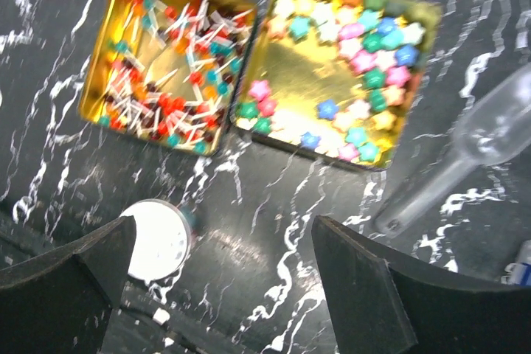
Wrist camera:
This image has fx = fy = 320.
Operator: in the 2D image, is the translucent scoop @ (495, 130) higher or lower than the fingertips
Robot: Higher
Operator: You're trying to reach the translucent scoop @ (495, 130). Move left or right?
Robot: Right
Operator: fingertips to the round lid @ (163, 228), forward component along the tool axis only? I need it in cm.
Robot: 9.5 cm
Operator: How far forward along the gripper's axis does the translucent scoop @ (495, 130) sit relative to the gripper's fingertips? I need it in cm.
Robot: 17.6 cm
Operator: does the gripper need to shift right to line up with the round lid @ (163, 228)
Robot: No
